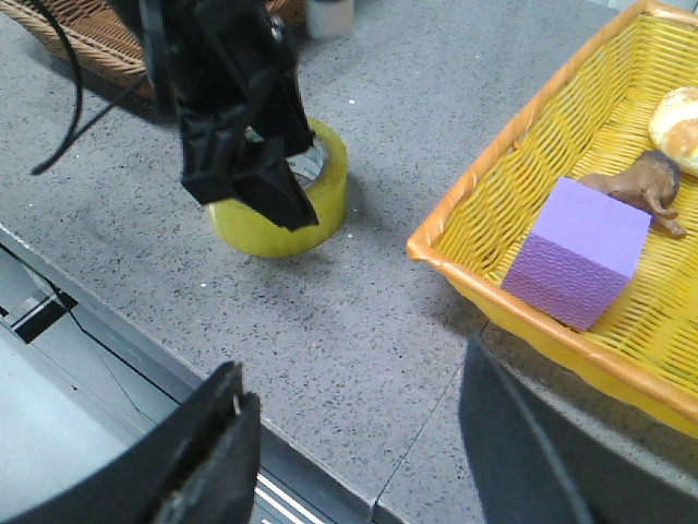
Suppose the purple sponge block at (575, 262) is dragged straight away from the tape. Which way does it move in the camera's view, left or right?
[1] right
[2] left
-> 1
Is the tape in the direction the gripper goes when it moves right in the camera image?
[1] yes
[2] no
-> 2
